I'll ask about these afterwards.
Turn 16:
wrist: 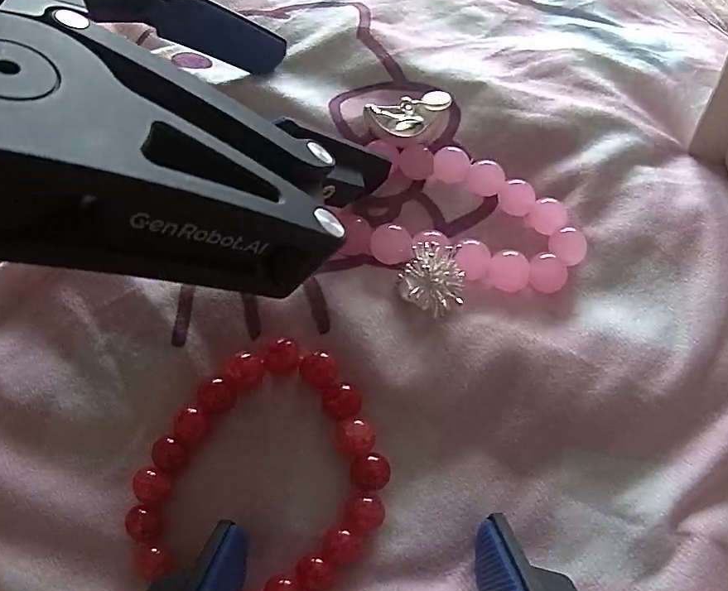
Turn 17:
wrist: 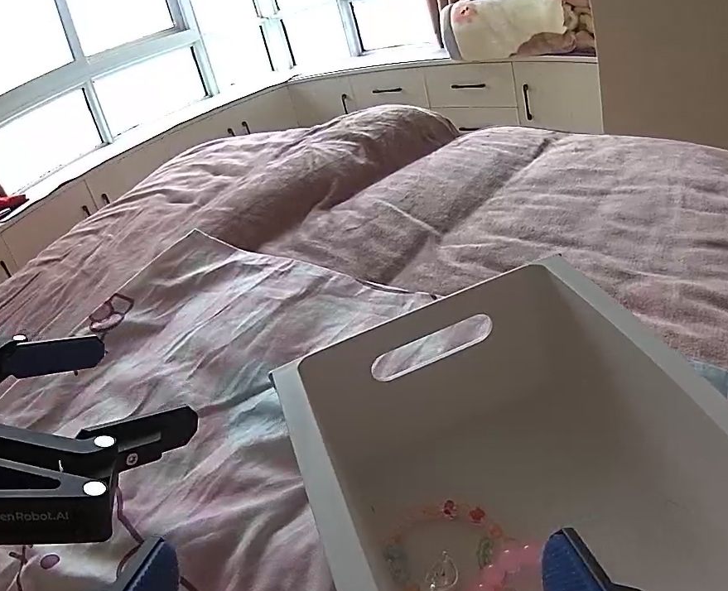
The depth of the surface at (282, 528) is 0.29 m.
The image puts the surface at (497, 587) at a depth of 0.23 m.
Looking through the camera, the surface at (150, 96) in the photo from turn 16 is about 0.09 m away.
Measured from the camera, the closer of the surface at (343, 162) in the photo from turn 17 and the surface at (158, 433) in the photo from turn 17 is the surface at (158, 433) in the photo from turn 17.
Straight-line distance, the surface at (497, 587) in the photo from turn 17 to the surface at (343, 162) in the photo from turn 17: 0.65 m.
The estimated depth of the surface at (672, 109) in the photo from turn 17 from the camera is 1.07 m.
